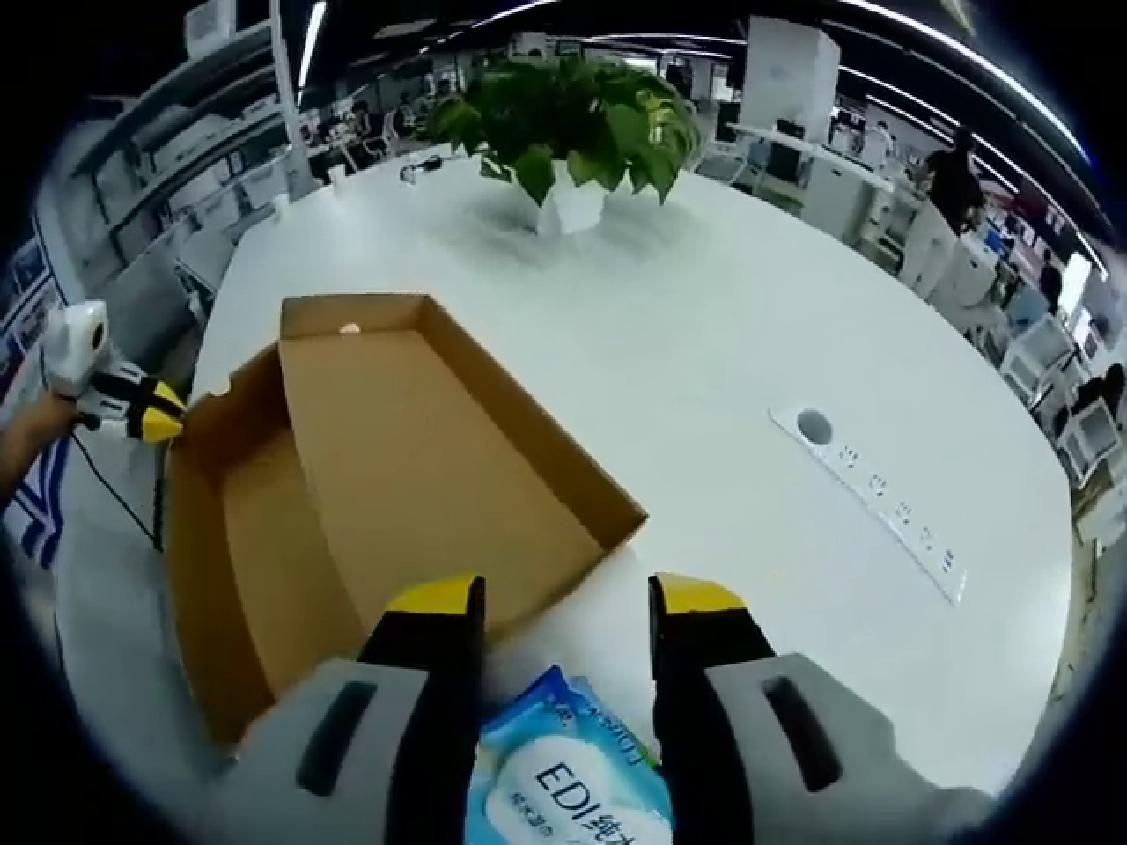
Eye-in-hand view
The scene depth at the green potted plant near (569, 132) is 36 cm.
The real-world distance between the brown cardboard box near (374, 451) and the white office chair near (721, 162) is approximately 278 cm.
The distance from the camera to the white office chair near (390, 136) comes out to 367 cm.
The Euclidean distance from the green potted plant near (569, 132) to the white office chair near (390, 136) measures 545 cm.
